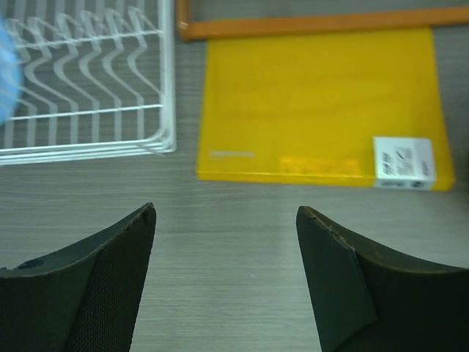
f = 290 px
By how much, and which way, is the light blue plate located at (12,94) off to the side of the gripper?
left 30.1 centimeters
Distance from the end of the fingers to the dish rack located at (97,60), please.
roughly 38.1 centimeters
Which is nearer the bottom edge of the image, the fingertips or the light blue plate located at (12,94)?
the fingertips
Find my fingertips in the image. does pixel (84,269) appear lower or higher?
lower
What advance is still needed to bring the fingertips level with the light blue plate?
roughly 25.8 centimeters
